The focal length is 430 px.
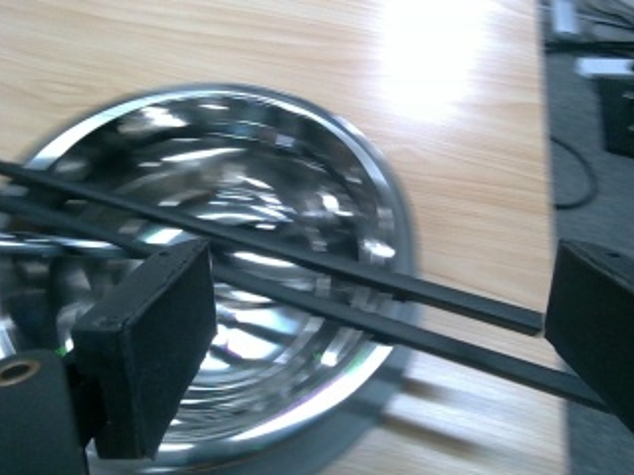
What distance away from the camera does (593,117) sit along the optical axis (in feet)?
3.879

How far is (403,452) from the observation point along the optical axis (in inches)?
6.00

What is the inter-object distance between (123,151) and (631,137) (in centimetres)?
136.0

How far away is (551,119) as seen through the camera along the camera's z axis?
3.840 ft

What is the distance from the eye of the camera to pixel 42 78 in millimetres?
242

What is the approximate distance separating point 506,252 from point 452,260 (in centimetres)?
2.7

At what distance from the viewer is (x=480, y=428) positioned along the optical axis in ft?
0.517

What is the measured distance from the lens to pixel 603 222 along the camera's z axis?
995 millimetres

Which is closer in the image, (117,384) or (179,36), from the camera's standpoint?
(117,384)

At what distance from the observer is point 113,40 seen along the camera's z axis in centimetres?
26.2

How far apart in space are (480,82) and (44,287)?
0.823 ft

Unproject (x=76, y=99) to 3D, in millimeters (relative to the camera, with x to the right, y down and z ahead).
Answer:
(-128, -73, 235)

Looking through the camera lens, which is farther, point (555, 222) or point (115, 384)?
point (555, 222)

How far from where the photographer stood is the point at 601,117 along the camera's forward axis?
117.3 cm

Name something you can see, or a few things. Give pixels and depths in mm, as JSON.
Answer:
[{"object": "blurry bowl", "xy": [220, 179], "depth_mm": 188}]

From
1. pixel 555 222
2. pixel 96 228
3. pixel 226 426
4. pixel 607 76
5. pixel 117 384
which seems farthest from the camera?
pixel 607 76

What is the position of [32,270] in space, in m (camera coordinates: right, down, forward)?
(-0.090, 0.010, 0.141)

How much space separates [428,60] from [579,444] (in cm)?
78.8
